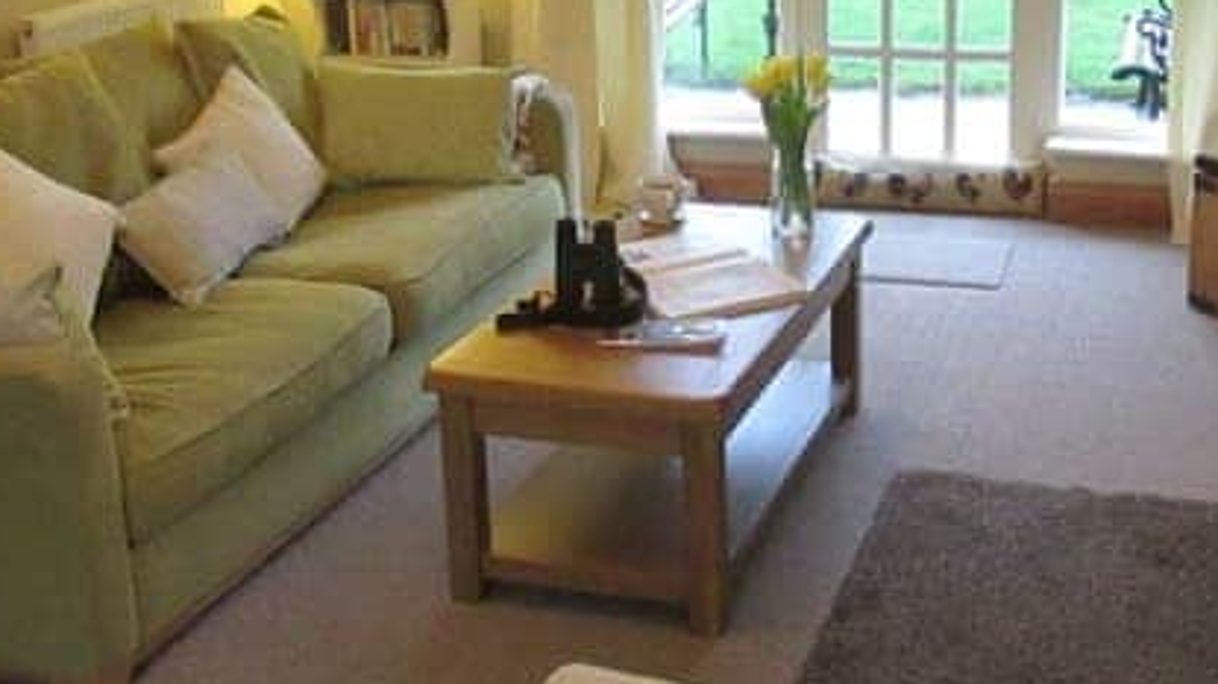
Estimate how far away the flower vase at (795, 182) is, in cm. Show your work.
Edges: (793, 138), (793, 239)
Real span ≈ 21.5 cm
Span in pixels = 239 − 138 = 101 px
Focal length ≈ 1700 px
Depth = focal length × real span ÷ span in pixels = 1700 × 21.5 ÷ 101 = 361.9 cm
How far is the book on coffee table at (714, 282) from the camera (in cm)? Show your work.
Edges: (648, 302), (803, 280)
Real span ≈ 30.2 cm
Span in pixels = √((803 − 648)² + (302 − 280)²) = 157 px
Depth = focal length × real span ÷ span in pixels = 1700 × 30.2 ÷ 157 = 327.0 cm
